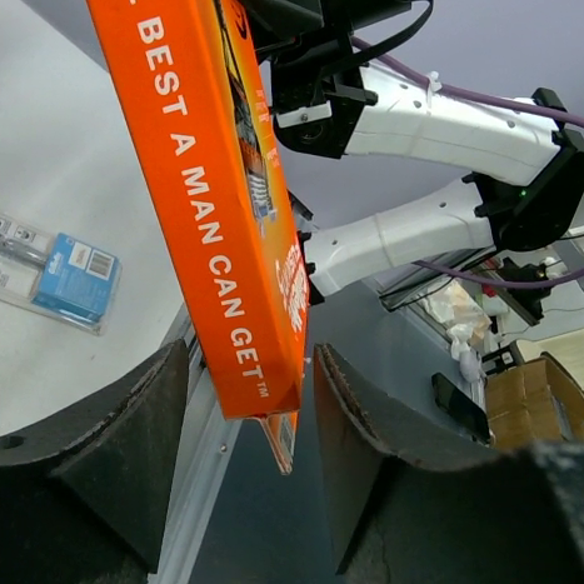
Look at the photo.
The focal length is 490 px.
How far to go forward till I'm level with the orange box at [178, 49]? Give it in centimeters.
About 3.2 centimeters along the axis.
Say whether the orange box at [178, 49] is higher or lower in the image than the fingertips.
In the image, the orange box at [178, 49] appears higher than the fingertips.
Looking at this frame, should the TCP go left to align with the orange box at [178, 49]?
Yes
